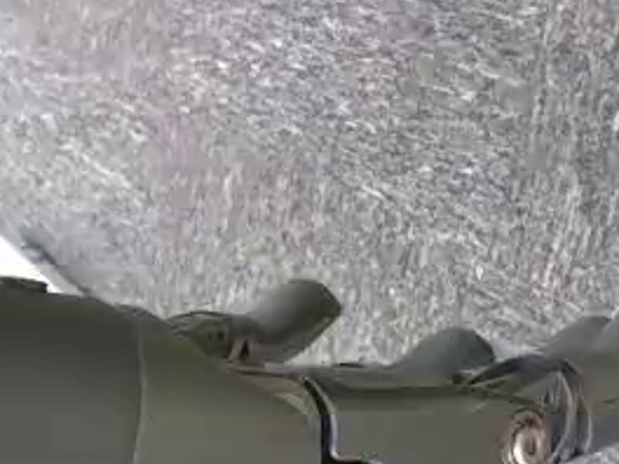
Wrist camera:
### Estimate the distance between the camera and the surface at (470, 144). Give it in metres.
0.811

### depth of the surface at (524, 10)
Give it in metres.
0.757

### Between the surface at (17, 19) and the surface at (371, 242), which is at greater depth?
surface at (17, 19)

